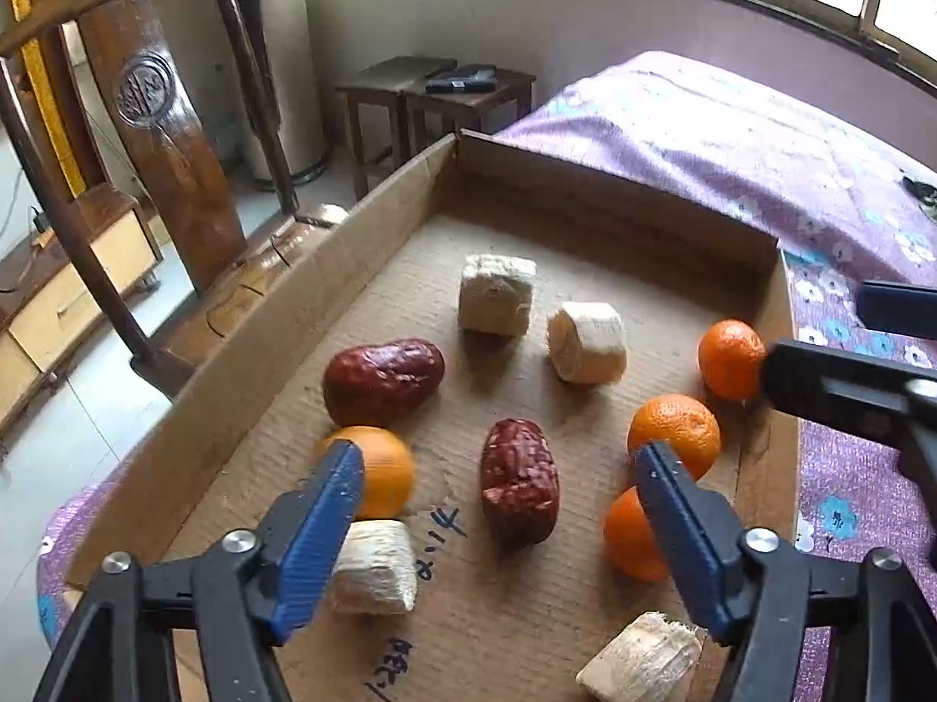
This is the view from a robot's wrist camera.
The wrinkled red date at pixel (521,486) has a width of 2.5 centimeters.
By my estimate, the wrinkled red date at pixel (521,486) is 13.6 centimeters from the camera.
